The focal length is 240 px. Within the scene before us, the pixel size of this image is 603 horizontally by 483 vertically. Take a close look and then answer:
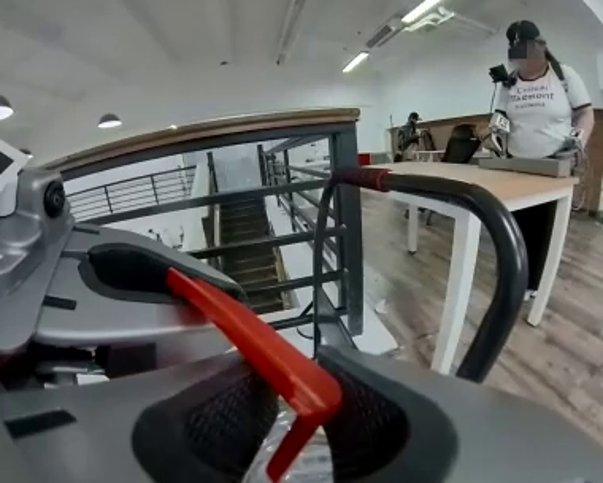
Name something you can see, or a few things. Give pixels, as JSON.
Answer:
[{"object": "person", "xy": [533, 108]}, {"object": "handle", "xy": [273, 378]}]

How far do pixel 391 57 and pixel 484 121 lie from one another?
3051 millimetres

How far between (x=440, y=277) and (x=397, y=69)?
5.672 meters

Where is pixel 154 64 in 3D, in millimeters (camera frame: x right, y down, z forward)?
(-3417, -4092, 4182)

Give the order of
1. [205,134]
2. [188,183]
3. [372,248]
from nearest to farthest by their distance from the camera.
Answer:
[205,134], [372,248], [188,183]

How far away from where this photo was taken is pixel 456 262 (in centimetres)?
62.1

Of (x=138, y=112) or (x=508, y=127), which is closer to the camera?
(x=508, y=127)

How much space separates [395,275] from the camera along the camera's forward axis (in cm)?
165.1

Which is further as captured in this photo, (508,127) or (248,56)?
(248,56)

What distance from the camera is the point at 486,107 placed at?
3.063m

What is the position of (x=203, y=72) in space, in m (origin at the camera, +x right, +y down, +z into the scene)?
(-2.358, -4.075, 4.738)

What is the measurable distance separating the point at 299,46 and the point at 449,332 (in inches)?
232.77

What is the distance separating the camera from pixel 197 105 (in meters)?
5.056

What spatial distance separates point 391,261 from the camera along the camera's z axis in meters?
1.869

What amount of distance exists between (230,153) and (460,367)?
725.1cm

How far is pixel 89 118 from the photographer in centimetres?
441.2

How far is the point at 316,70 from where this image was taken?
5.210 meters

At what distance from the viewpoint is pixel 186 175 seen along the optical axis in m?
6.189
